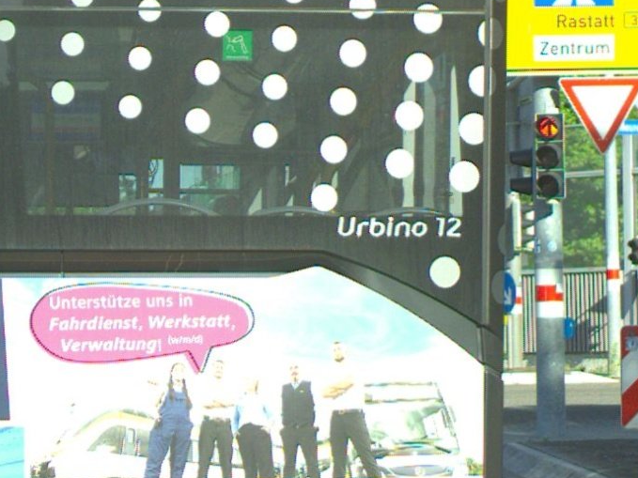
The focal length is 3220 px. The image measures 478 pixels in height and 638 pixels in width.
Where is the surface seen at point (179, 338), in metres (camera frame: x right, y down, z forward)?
(-0.39, 0.28, 9.02)

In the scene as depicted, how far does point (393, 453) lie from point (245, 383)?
1.52 feet

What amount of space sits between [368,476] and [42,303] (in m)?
1.04

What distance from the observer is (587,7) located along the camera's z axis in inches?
1218

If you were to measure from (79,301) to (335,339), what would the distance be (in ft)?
2.75

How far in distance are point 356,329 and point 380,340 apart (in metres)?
0.07

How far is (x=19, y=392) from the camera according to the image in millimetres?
9002

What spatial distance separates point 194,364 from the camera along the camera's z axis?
29.7 feet

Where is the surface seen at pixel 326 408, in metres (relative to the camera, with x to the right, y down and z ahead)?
(0.02, 0.48, 9.12)

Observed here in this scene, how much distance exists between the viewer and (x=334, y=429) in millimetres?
9035

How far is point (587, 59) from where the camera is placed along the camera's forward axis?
1217 inches

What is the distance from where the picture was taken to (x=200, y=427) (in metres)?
9.03

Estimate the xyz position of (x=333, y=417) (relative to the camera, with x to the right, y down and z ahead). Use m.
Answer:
(0.04, 0.50, 9.05)

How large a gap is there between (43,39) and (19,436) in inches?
43.6

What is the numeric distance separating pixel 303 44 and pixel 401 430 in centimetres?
112

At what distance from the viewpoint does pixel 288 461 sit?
9.05m

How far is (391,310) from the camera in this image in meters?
9.16

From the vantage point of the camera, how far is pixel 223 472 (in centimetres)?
905
